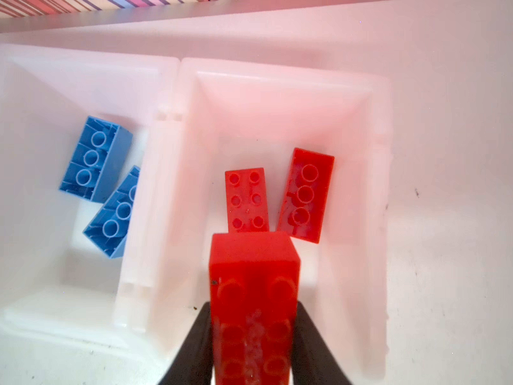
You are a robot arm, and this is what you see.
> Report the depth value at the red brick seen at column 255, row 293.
From the viewpoint of this photo, the red brick seen at column 255, row 293 is 7.0 cm away.
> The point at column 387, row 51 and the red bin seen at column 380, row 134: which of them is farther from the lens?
Of the point at column 387, row 51 and the red bin seen at column 380, row 134, the more remote from the camera is the point at column 387, row 51.
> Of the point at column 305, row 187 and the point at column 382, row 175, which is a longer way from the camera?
For the point at column 305, row 187 versus the point at column 382, row 175, the deeper object is the point at column 305, row 187.
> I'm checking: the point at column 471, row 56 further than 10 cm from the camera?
yes
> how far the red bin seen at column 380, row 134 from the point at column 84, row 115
The red bin seen at column 380, row 134 and the point at column 84, row 115 are 22.8 cm apart.
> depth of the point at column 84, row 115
Relative to the camera, the point at column 84, row 115 sits at a depth of 18.1 cm.
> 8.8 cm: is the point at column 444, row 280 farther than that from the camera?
yes
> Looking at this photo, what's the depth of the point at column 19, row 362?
As far as I can tell, the point at column 19, row 362 is 17.8 cm from the camera.
